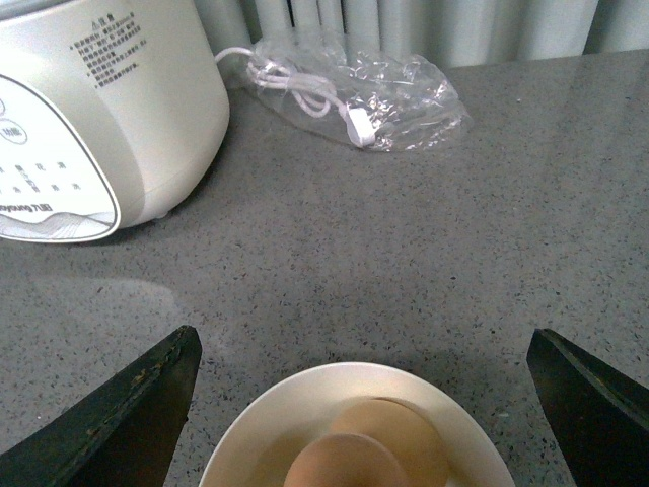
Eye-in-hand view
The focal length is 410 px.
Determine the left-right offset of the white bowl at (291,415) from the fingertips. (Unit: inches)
0.9 in to the left
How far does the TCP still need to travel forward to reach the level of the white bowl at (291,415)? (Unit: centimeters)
4.2 cm
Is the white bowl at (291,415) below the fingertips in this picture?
yes
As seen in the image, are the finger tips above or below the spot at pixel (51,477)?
above
